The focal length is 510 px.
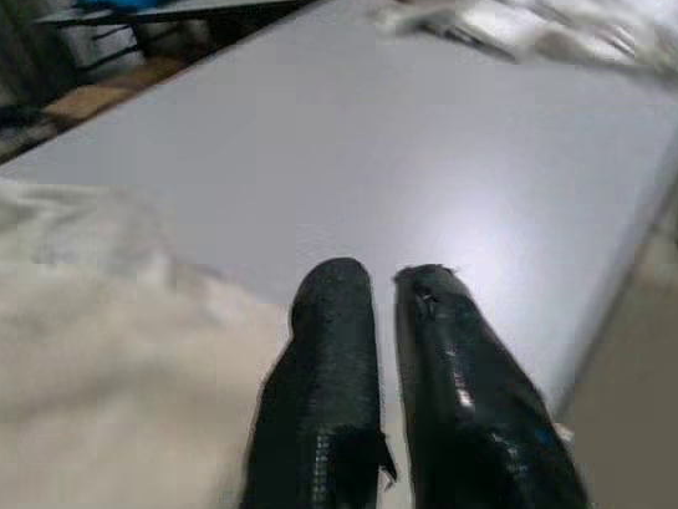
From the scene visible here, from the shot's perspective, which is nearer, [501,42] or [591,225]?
[591,225]

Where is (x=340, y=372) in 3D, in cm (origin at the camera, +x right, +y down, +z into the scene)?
(0.0, 1.5, 6.4)

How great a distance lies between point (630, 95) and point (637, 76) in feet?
0.118

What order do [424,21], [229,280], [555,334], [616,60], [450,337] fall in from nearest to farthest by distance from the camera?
[450,337], [555,334], [229,280], [616,60], [424,21]

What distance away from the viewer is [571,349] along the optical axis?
0.230 meters

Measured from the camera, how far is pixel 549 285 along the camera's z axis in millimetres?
262

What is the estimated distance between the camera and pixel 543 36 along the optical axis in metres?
0.490

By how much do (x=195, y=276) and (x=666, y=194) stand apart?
0.932ft

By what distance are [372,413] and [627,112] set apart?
1.348ft

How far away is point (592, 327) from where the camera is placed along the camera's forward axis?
0.237 m

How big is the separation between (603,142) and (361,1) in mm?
625

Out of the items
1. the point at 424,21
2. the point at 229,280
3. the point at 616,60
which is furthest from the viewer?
the point at 424,21

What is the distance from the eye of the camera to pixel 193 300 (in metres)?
0.250

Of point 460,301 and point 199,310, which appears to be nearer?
point 460,301

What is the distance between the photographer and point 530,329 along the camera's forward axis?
0.799ft

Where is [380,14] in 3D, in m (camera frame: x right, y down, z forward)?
(0.062, -0.364, 0.745)

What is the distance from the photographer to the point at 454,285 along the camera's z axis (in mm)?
84

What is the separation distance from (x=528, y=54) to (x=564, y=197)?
0.832 ft

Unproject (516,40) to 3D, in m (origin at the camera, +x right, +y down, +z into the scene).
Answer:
(0.185, -0.223, 0.511)

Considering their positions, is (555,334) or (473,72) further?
(473,72)

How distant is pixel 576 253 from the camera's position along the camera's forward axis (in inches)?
10.89

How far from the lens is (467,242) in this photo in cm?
30.2

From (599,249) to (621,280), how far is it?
25 mm
